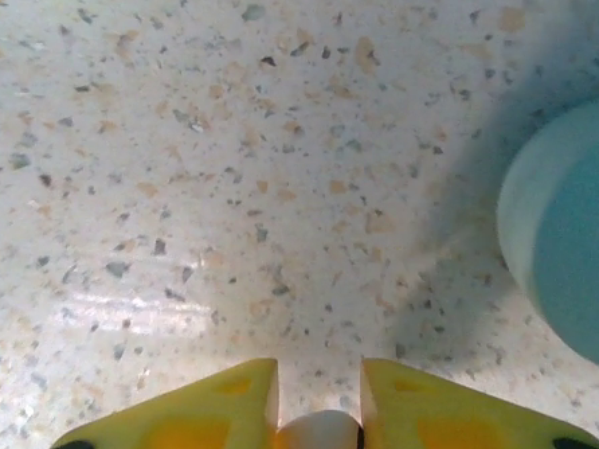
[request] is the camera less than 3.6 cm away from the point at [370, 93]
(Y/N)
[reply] N.
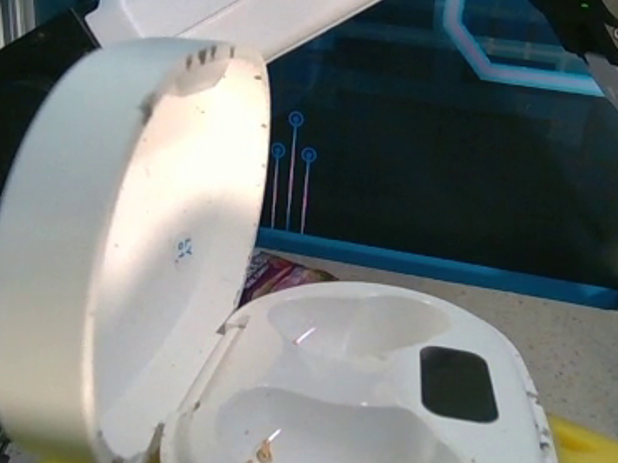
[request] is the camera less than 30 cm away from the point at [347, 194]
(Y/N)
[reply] N.
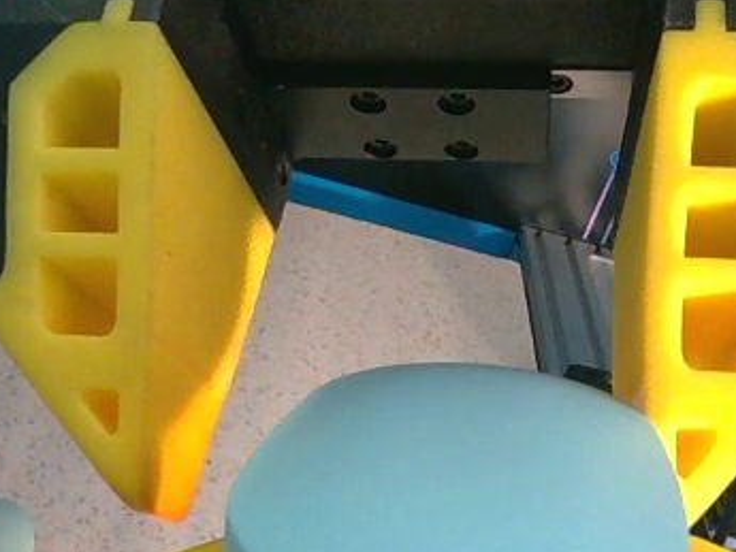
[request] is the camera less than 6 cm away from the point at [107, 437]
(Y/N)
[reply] N.
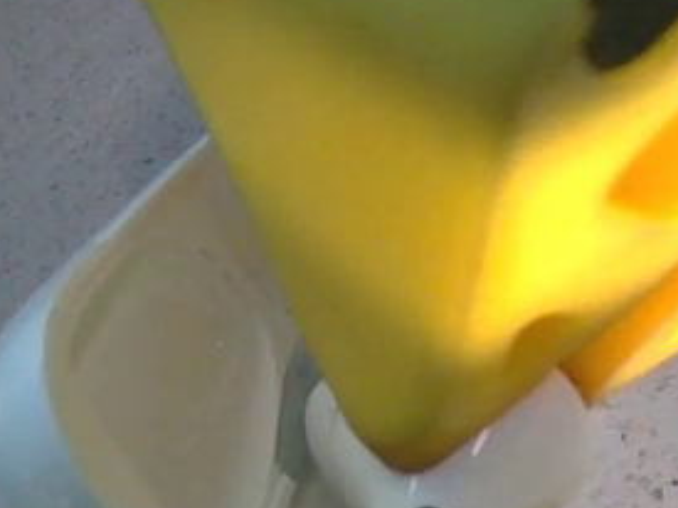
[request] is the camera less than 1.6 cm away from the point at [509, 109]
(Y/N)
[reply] N.
